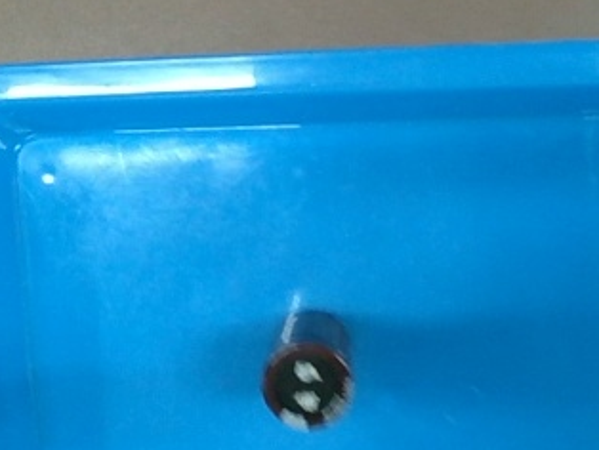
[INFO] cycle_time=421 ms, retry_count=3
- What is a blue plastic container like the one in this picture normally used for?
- Holding or carrying items.
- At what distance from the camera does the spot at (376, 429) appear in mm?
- 292 mm.
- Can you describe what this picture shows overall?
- A shiny blue surface with a raised edge fills most of the view, with a plain brownish area beyond it at the top. A small dark cylindrical part stands near the bottom, its top edged in dark red with pale metallic marks. Light reflects off the blue plastic in several places.
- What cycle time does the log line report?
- 421 ms
